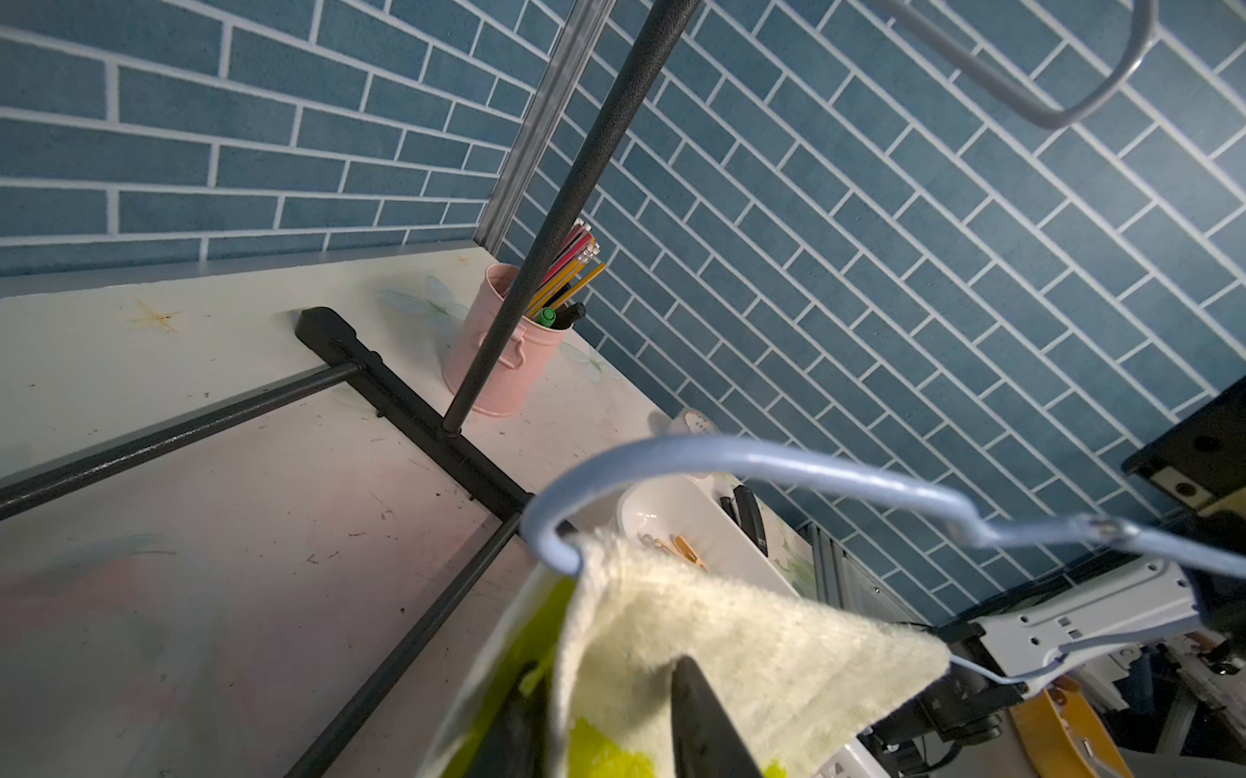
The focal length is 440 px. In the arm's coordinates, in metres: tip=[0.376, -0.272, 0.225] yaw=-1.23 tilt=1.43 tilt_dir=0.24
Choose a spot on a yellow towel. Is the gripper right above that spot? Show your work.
Yellow towel: pixel (741, 646)
Where the gripper would land: (609, 663)
Offset right in the picture ≈ 0.025 m
Offset up in the picture ≈ 0.003 m
Picture right, in the arm's axes = (cos(yaw), sin(yaw)) = (cos(-1.23), sin(-1.23)) = (0.334, -0.942)
Picture up, in the arm's axes = (-sin(yaw), cos(yaw)) = (0.942, 0.334)
Move = offset right × picture right + offset up × picture up = 0.025 × (0.334, -0.942) + 0.003 × (0.942, 0.334) = (0.011, -0.023) m
Target = tip + move = (0.376, -0.272) + (0.011, -0.023) = (0.387, -0.295) m
Length of the move = √(0.011² + (-0.023)²) = 0.025 m
Lined up (within 0.02 m)? 0.025 ≥ 0.02, so no
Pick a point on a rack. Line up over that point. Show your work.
Rack: pixel (594, 154)
Where the gripper would land: (609, 663)
Offset right in the picture ≈ -0.038 m
Offset up in the picture ≈ 0.254 m
Picture right, in the arm's axes = (cos(yaw), sin(yaw)) = (cos(-1.23), sin(-1.23)) = (0.334, -0.942)
Picture up, in the arm's axes = (-sin(yaw), cos(yaw)) = (0.942, 0.334)
Move = offset right × picture right + offset up × picture up = -0.038 × (0.334, -0.942) + 0.254 × (0.942, 0.334) = (0.227, 0.121) m
Target = tip + move = (0.376, -0.272) + (0.227, 0.121) = (0.603, -0.151) m
Length of the move = √(0.227² + 0.121²) = 0.257 m
Lined up already (within 0.02 m)? 0.257 ≥ 0.02, so no
